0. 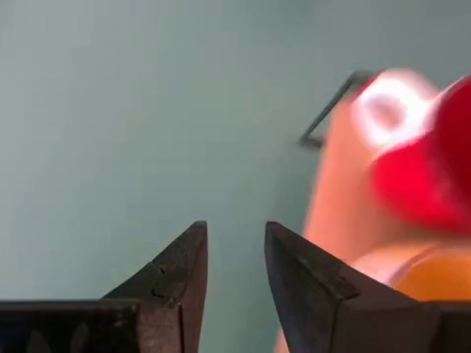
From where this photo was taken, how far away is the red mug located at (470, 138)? 0.178 m
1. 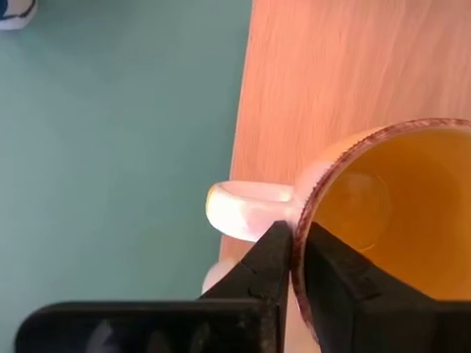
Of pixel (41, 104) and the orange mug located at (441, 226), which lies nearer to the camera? The orange mug located at (441, 226)
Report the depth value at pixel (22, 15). 0.323 m
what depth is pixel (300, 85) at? 0.187 m
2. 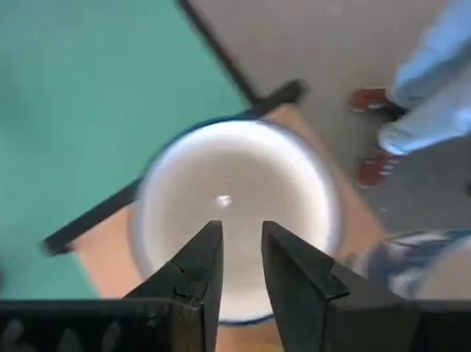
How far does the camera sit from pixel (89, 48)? 0.410 m
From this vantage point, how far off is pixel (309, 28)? 1.347 m
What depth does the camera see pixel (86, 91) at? 0.400 m
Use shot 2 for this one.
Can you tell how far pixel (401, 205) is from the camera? 1.228 m
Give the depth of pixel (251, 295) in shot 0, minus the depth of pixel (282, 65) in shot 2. -0.923 m
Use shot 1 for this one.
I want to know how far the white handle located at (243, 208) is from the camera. 0.122 m
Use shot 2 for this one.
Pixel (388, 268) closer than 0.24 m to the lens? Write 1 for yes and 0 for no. 1
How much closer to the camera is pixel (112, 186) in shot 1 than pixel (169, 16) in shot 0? 0.109 m
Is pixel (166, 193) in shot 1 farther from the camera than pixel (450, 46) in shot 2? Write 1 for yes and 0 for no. 0
